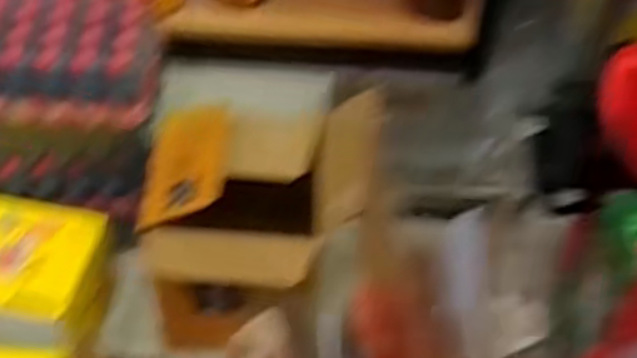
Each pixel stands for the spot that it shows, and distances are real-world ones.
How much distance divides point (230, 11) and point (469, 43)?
65.5cm

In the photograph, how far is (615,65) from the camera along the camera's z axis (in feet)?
4.963

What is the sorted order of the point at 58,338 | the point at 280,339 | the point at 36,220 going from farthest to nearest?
the point at 36,220
the point at 58,338
the point at 280,339

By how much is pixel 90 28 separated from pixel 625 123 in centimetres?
95.6

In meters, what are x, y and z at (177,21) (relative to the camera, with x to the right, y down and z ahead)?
(-0.395, -0.438, 2.304)

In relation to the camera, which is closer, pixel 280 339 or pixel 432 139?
pixel 280 339

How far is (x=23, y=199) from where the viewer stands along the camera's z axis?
1605 mm

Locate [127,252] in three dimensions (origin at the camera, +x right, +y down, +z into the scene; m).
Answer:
(-0.393, 0.150, 1.671)

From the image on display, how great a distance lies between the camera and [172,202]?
1.343 meters

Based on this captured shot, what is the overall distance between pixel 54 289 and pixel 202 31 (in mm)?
1068

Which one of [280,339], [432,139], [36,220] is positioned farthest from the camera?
[432,139]

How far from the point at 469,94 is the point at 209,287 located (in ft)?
3.296

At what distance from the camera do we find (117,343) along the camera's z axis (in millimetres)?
1678

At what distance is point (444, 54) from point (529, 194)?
71.5 centimetres

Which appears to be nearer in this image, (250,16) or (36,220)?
(36,220)

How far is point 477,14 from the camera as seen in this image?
218.3cm

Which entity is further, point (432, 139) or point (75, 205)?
point (432, 139)

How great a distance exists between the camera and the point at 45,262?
4.942 feet

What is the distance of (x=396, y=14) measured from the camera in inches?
89.55

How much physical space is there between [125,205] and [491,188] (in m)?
0.780

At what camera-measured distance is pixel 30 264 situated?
1.500 meters

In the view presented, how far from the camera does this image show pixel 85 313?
1494 mm

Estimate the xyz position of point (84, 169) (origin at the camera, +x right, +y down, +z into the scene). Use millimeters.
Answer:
(-462, -19, 1608)
